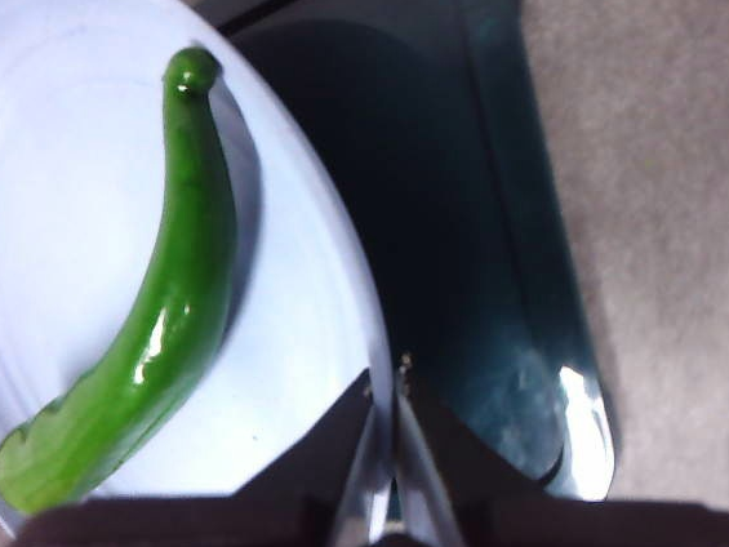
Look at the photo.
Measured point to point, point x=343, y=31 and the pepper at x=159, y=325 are 9.2 centimetres apart.
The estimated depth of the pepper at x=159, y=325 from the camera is 15.2 centimetres.
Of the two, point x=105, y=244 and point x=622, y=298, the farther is point x=105, y=244.
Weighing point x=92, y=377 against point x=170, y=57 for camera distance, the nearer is point x=170, y=57.
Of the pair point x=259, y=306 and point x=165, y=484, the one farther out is point x=165, y=484.
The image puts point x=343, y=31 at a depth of 15.9 centimetres.
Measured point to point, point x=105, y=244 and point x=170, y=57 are 6.8 centimetres apart.
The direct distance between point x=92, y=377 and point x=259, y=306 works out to 5.5 centimetres.
